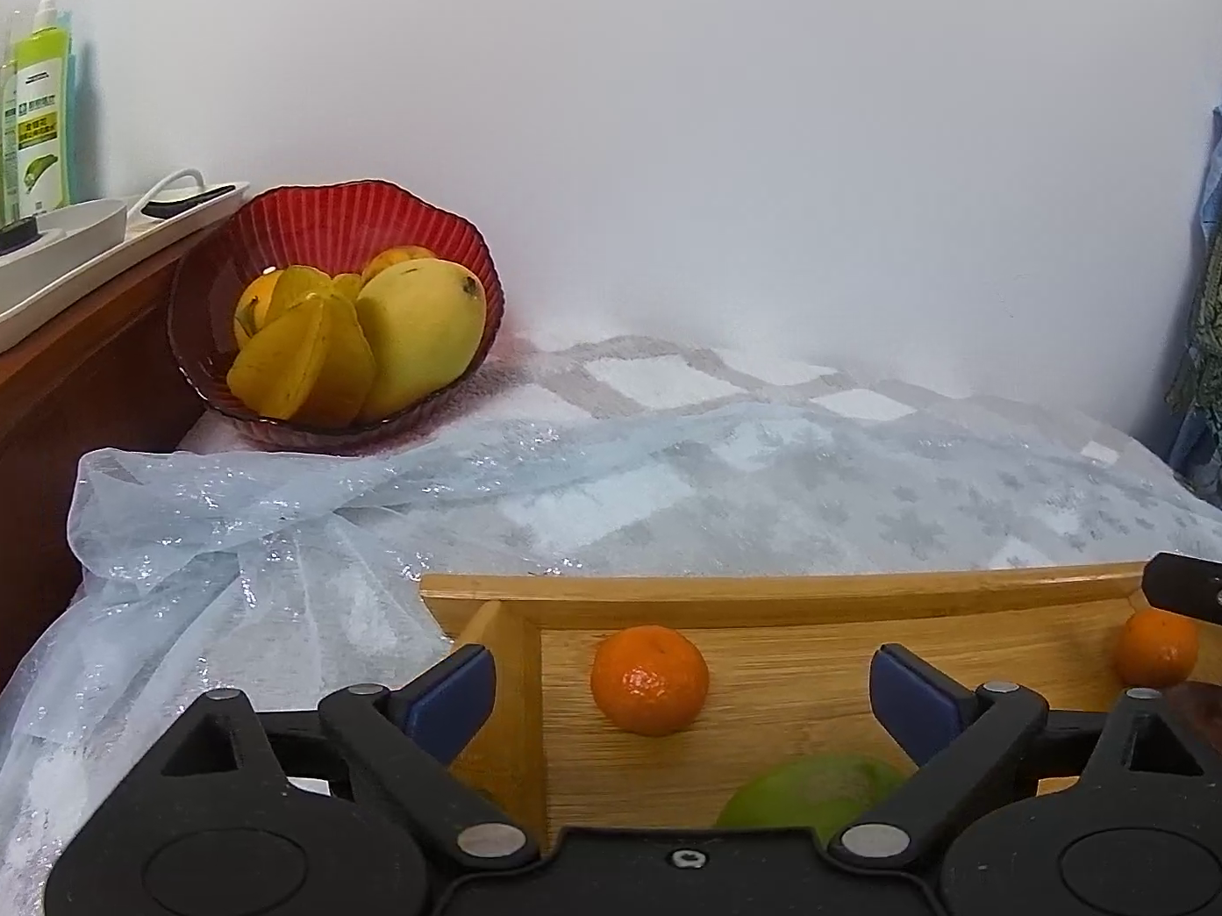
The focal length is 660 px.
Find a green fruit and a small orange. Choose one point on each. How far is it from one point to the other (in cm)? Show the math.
Green fruit: pixel (819, 792), depth ≈ 13.6 cm
Small orange: pixel (648, 682), depth ≈ 19.2 cm
Difference in the image plane ≈ 4.3 cm
Depth difference = 19.2 - 13.6 = 5.6 cm
Total distance = sqrt(difference in the image plane^2 + depth difference^2) = sqrt(4.3^2 + 5.6^2) = 7.1 cm
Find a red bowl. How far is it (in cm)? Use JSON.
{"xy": [332, 230], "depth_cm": 39.0}
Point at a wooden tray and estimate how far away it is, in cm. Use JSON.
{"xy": [789, 646], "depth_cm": 24.4}
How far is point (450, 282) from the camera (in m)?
0.327
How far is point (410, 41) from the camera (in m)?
0.379
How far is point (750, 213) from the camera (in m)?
0.499
